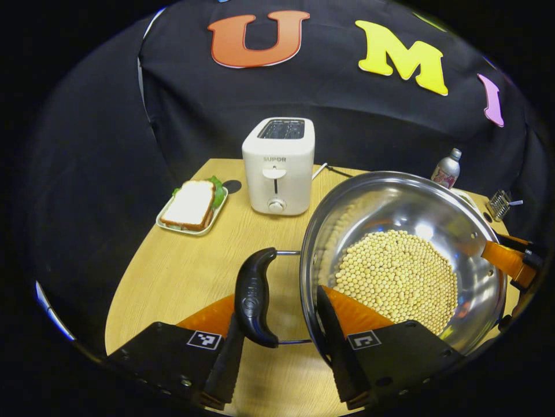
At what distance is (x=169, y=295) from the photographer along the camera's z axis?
0.236 metres

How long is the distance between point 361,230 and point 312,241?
0.344 ft

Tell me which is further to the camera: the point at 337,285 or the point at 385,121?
the point at 385,121

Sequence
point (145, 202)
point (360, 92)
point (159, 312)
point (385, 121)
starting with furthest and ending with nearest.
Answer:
point (145, 202), point (385, 121), point (360, 92), point (159, 312)

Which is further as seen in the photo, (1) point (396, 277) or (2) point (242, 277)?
(1) point (396, 277)

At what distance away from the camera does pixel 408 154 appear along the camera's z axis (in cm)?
51.3

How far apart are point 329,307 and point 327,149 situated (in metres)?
0.558

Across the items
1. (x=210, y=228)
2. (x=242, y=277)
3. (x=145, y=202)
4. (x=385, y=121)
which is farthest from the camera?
(x=145, y=202)

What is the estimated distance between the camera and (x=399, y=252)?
195 mm

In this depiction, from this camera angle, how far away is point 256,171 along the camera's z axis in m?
0.290

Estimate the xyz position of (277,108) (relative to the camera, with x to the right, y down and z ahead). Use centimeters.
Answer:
(-0.6, -34.1, 48.3)

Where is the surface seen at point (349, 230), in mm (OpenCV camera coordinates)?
(86, 30, 209)

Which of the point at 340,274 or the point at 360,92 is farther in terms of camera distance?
the point at 360,92

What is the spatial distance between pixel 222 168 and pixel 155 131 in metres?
0.337

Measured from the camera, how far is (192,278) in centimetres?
26.4

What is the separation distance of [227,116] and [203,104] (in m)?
0.098

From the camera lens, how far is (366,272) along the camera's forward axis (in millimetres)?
182

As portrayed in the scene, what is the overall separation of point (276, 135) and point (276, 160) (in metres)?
0.078

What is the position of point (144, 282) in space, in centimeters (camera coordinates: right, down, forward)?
(-24.7, 15.0, 24.6)

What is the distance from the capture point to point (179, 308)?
22.0 centimetres

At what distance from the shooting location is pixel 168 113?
0.475m

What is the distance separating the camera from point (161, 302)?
22.4 cm

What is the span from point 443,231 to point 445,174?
0.648 feet
